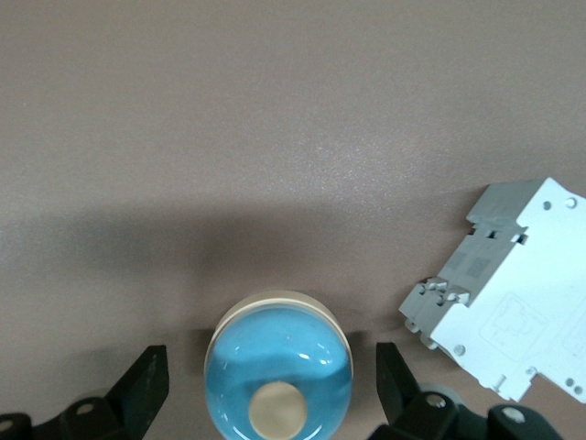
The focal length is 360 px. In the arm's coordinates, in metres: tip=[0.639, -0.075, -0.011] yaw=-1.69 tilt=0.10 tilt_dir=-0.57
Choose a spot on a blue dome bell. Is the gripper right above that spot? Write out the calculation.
Blue dome bell: pixel (279, 372)
Spot straight below the gripper: (271, 350)
Gap right in the picture ~ 0.004 m
Gap up in the picture ~ 0.009 m, ignoring height (the point only appears below the landing spot because of the viewpoint)
Picture right, in the arm's axes = (cos(yaw), sin(yaw)) = (cos(-1.69), sin(-1.69)) = (-0.119, -0.993)
Picture up, in the arm's axes = (-sin(yaw), cos(yaw)) = (0.993, -0.119)
Move = gap right * picture right + gap up * picture up = 0.004 * (-0.119, -0.993) + 0.009 * (0.993, -0.119) = (0.008, -0.005) m
New position = tip + move = (0.639, -0.075) + (0.008, -0.005) = (0.647, -0.080) m
Length of the move = sqrt(0.008**2 + (-0.005)**2) = 0.009 m
Lined up (within 0.02 m)? 0.009 < 0.02, so yes
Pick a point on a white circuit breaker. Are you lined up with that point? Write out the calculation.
White circuit breaker: pixel (513, 293)
Spot straight below the gripper: (271, 350)
Gap right in the picture ~ 0.089 m
Gap up in the picture ~ 0.033 m
Picture right, in the arm's axes = (cos(yaw), sin(yaw)) = (cos(-1.69), sin(-1.69)) = (-0.119, -0.993)
Picture up, in the arm's axes = (-sin(yaw), cos(yaw)) = (0.993, -0.119)
Move = gap right * picture right + gap up * picture up = 0.089 * (-0.119, -0.993) + 0.033 * (0.993, -0.119) = (0.022, -0.092) m
New position = tip + move = (0.639, -0.075) + (0.022, -0.092) = (0.661, -0.167) m
Length of the move = sqrt(0.022**2 + (-0.092)**2) = 0.095 m
Lined up (within 0.02 m)? 0.095 >= 0.02, so no
